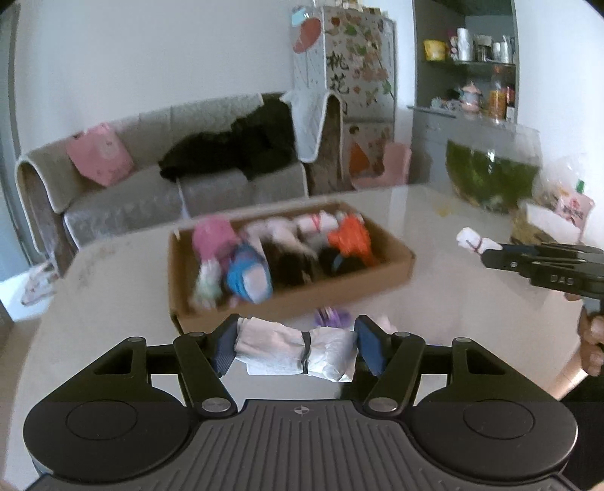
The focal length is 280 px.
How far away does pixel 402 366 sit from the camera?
74mm

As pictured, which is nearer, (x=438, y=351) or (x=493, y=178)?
(x=438, y=351)

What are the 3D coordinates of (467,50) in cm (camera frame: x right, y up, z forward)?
(85.2, 106.6, 96.5)

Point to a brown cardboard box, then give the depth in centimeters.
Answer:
[302,298], 32.1 centimeters

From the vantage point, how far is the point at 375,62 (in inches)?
51.89

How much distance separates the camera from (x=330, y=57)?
1.226 meters

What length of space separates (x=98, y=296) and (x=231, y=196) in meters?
0.883

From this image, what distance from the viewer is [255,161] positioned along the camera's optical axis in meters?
1.215

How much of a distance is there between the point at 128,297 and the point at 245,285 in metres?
0.228

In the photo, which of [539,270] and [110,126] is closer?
[539,270]

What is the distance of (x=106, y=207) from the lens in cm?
100.4

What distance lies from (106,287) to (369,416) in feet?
1.597

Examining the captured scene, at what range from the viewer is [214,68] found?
144.1cm

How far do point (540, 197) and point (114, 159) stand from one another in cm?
179.1

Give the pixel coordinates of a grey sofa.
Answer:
(151,189)

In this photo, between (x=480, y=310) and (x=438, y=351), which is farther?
(x=480, y=310)

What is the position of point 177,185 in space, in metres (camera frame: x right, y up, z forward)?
(-0.546, 0.317, 1.133)

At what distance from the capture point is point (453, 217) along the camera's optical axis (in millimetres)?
590

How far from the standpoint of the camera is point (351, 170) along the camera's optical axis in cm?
161.1

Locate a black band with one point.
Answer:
(306, 352)

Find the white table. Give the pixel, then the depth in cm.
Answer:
[453, 302], 35.1 cm
